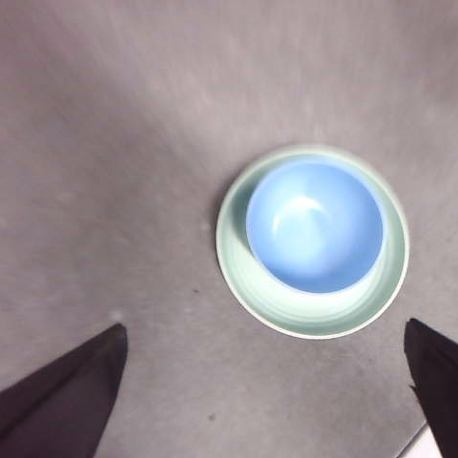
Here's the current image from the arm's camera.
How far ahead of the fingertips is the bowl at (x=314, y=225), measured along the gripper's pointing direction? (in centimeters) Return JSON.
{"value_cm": 33.1}
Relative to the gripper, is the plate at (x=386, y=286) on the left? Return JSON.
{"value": false}
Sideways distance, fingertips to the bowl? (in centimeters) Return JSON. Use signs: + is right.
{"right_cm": 4.9}
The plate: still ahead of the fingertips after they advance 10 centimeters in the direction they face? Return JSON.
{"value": true}
